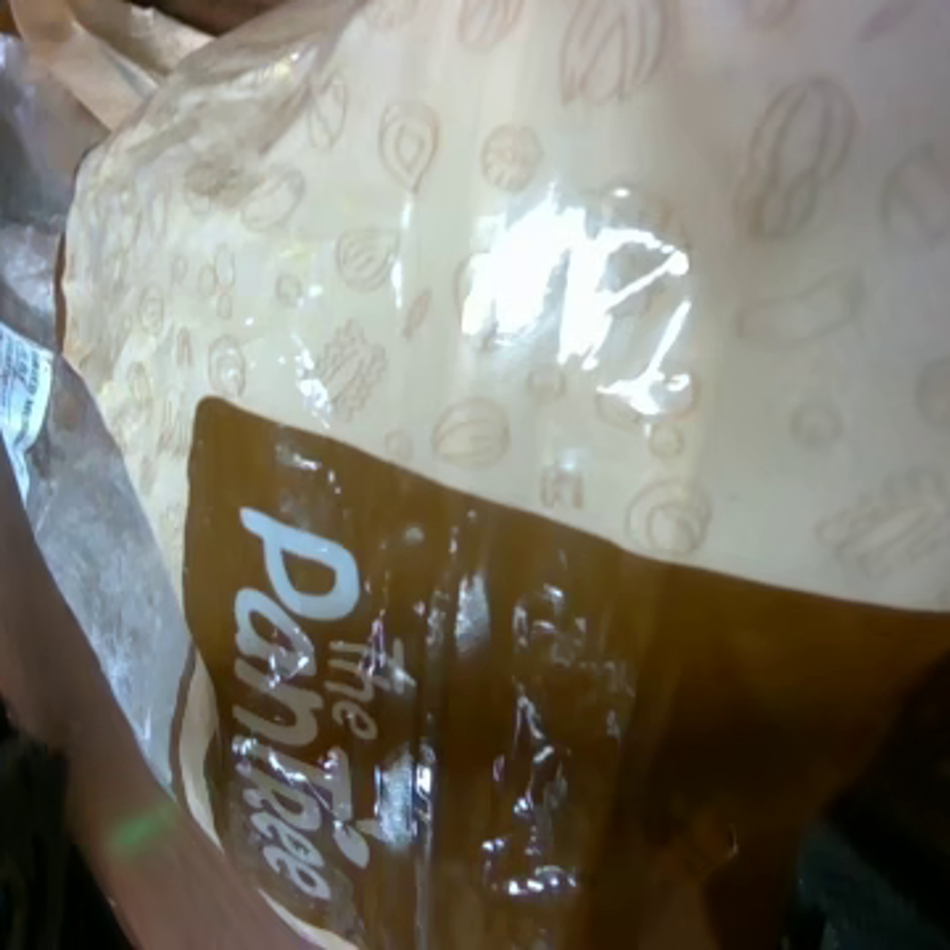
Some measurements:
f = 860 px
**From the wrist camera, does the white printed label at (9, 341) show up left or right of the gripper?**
Left

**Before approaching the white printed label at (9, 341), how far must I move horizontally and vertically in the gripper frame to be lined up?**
7.0 cm to the left and 3.1 cm up

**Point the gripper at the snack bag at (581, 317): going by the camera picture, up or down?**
Up

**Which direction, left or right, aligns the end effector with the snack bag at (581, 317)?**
Right

